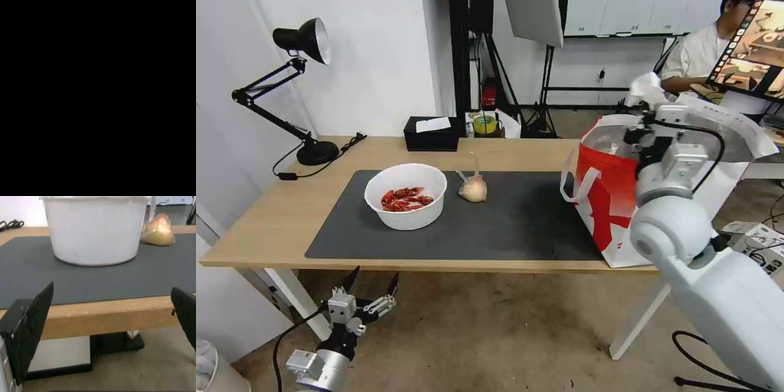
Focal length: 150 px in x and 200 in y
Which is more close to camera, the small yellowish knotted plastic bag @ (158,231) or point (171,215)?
the small yellowish knotted plastic bag @ (158,231)
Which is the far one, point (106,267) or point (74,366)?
point (74,366)
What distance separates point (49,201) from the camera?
about 27.4cm
